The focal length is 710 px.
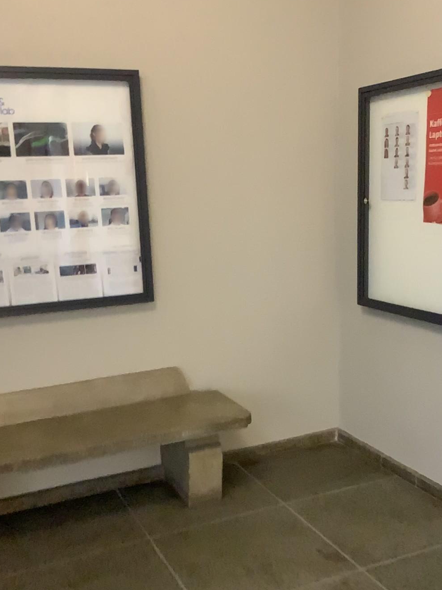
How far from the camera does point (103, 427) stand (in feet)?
11.0

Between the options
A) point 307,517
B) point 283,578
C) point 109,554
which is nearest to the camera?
point 283,578

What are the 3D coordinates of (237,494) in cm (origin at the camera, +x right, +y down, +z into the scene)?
(8, 101, 358)

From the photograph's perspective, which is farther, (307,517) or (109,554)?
(307,517)

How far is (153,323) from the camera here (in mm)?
3763

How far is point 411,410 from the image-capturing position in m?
3.61

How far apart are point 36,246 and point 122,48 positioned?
1.04 m

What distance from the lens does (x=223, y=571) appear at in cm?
286

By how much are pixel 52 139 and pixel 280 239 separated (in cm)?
132

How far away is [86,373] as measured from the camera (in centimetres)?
366

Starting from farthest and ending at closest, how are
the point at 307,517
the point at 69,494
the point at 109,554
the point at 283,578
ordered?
the point at 69,494 > the point at 307,517 > the point at 109,554 > the point at 283,578

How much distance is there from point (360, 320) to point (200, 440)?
3.86ft

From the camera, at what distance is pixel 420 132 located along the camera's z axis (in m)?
3.34

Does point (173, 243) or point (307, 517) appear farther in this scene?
point (173, 243)

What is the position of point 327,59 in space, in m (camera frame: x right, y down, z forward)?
(0.58, -1.29, 3.94)

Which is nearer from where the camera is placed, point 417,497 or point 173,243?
point 417,497

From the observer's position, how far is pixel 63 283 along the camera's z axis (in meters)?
3.53

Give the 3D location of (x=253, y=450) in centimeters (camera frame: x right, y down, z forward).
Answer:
(19, 89, 406)

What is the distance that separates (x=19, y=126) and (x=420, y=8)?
6.27 ft

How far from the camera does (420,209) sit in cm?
339

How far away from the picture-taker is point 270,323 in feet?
13.2

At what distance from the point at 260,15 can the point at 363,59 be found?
0.58m

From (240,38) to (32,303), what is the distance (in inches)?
67.3
